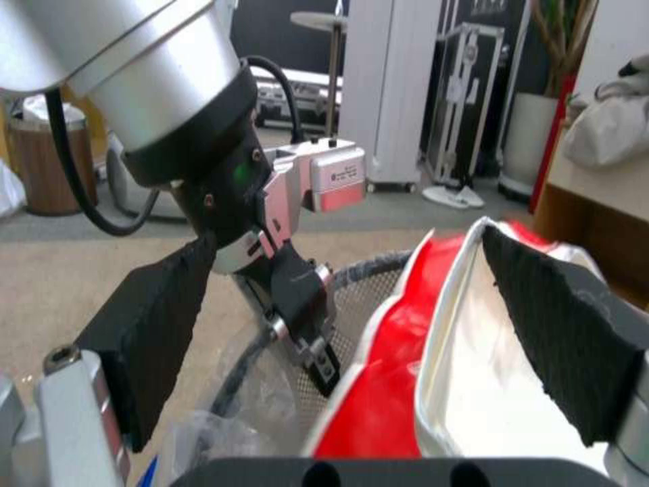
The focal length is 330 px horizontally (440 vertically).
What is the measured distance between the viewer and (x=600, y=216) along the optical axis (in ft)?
3.97

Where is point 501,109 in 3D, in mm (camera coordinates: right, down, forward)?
(1238, -704, 2314)

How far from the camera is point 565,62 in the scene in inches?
75.10

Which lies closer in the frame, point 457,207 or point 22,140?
point 22,140

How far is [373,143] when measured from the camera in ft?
5.94

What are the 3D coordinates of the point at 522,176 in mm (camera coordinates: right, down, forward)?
(1178, -296, 1960)

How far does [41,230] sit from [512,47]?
2.67 m

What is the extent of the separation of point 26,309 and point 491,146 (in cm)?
260.1

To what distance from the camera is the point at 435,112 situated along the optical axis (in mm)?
2228

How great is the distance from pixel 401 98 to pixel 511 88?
1016 millimetres

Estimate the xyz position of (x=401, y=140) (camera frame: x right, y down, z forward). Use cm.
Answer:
(41.7, -42.2, 180.5)

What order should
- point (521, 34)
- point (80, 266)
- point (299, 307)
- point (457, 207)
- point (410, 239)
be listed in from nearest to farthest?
point (299, 307), point (80, 266), point (410, 239), point (457, 207), point (521, 34)

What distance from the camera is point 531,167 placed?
6.309ft

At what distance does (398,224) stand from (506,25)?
61.97 inches

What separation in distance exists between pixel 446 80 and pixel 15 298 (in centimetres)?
213.4

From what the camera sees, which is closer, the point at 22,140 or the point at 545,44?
the point at 22,140

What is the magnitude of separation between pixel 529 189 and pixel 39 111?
2375mm

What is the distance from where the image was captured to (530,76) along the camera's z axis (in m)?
2.19

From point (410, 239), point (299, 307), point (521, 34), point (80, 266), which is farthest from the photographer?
point (521, 34)

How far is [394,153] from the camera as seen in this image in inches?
71.35

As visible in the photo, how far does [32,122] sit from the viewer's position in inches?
46.00

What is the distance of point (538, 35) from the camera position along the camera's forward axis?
2100mm

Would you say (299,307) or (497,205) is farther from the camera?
(497,205)
